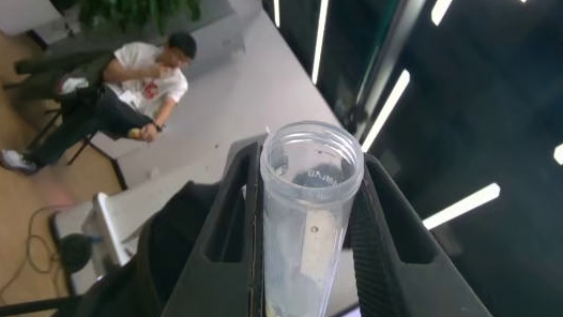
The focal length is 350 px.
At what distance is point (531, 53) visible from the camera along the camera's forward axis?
3245 mm

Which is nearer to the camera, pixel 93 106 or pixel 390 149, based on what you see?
pixel 93 106

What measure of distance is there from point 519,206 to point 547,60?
172.5 cm

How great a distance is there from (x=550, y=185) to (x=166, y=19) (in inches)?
160.18

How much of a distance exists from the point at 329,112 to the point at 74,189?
2339 millimetres

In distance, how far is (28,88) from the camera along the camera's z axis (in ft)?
6.61

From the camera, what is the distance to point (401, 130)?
5.55 metres

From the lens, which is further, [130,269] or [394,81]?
[394,81]

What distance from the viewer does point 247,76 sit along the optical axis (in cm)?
372.7

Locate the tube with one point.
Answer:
(305, 229)

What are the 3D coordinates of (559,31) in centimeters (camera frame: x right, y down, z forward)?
(233.7, -106.5, 296.8)

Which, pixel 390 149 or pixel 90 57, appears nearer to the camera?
pixel 90 57

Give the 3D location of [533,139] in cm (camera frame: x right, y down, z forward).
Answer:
(257.7, -19.0, 355.6)

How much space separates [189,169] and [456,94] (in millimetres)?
3594

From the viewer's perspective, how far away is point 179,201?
2.733 feet

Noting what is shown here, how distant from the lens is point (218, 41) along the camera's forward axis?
340.6 cm

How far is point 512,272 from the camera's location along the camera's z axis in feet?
14.72

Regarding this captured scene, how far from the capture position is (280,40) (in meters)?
3.92
